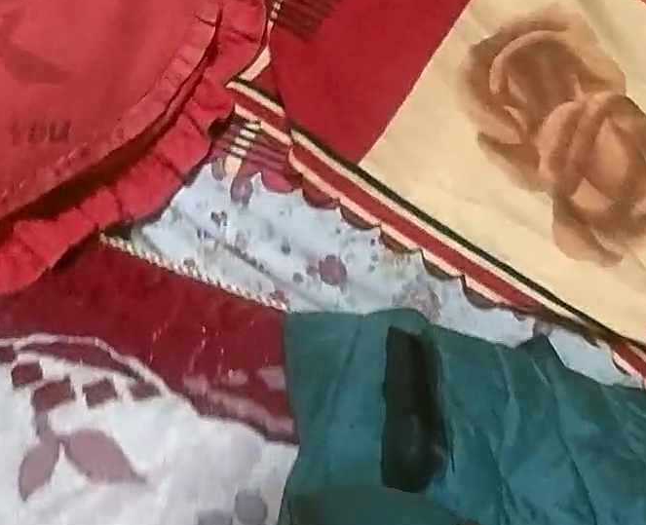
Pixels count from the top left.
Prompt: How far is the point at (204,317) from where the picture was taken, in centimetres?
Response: Estimated at 45 centimetres.

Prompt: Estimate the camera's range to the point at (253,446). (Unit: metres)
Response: Somewhere near 0.34 metres.

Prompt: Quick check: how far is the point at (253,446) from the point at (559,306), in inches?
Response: Estimated: 10 inches.

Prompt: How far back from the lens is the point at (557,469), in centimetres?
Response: Around 29 centimetres.

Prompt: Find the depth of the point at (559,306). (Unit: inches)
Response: Looks like 17 inches.

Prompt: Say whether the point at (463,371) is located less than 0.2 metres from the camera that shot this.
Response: no

